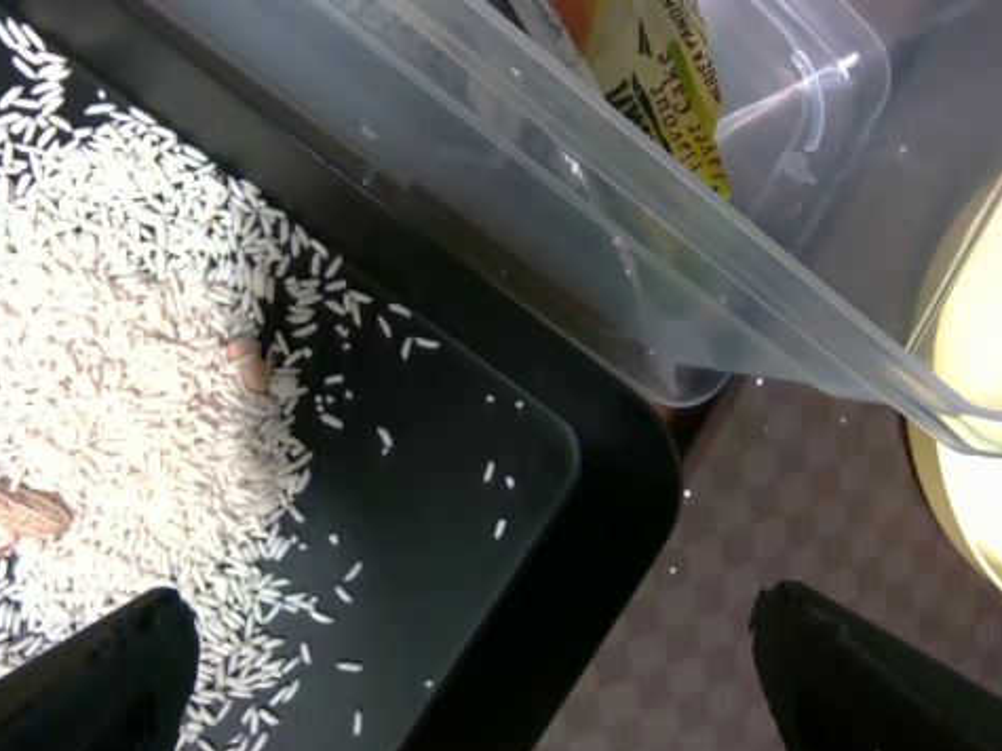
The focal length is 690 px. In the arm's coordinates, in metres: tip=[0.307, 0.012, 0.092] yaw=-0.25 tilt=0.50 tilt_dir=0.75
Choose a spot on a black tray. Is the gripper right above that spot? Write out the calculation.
Black tray: at (479, 614)
Where the gripper would land: (363, 487)
Gap right in the image ≈ 0.035 m
Gap up in the image ≈ -0.040 m
Image right, in the arm's axes = (cos(yaw), sin(yaw)) = (cos(-0.25), sin(-0.25)) = (0.969, -0.247)
Image up, in the arm's axes = (-sin(yaw), cos(yaw)) = (0.247, 0.969)
Move = gap right × image right + gap up × image up = 0.035 × (0.969, -0.247) + (-0.040) × (0.247, 0.969) = (0.024, -0.047) m
Target = tip + move = (0.307, 0.012) + (0.024, -0.047) = (0.331, -0.035) m
Length of the move = √(0.024² + (-0.047)²) = 0.053 m
Lined up (within 0.02 m)? 0.053 ≥ 0.02, so no
